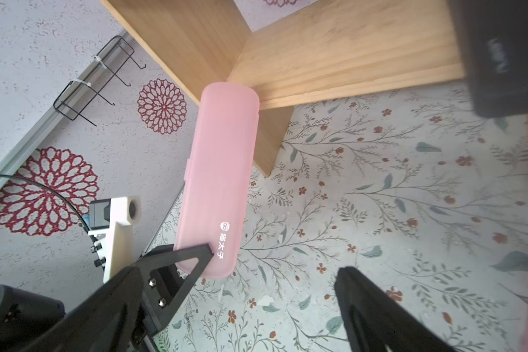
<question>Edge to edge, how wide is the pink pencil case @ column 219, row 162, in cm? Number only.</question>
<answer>8.2</answer>
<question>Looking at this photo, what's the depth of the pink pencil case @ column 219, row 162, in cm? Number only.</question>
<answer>26.2</answer>
